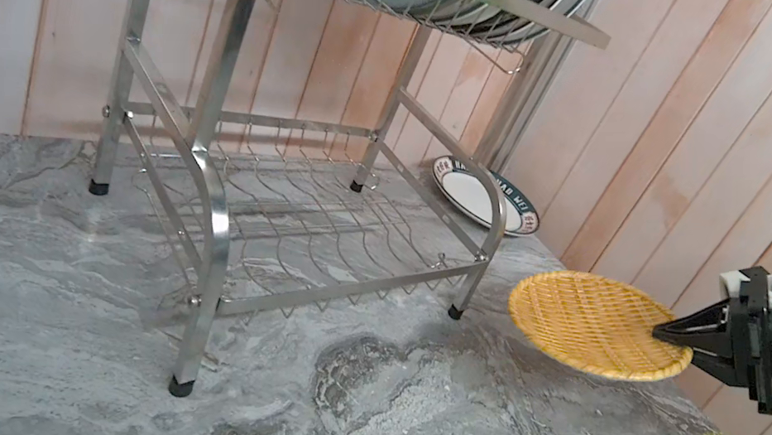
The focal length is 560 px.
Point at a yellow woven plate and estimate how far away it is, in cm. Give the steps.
Location: (588, 319)
Endpoints: (510, 296), (691, 356)
Size in pixels = sqrt((691 - 510)^2 + (356 - 296)^2) = 191 px
True size ≈ 17.2 cm
Distance from the camera = focal length * true size / size in pixels = 560 * 17.2 / 191 = 50.4 cm
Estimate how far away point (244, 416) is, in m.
0.409
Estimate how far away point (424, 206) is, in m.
0.791
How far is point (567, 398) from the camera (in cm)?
61.0
